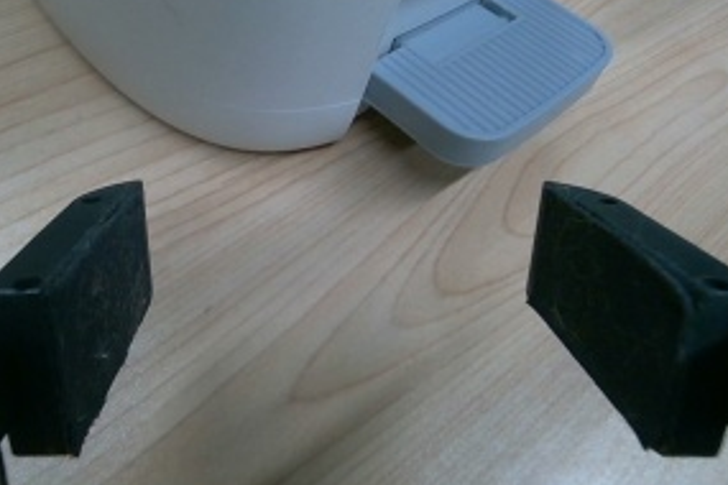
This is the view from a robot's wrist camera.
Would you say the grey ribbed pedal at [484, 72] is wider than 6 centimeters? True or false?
False.
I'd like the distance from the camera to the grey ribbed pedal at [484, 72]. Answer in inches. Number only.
5.7
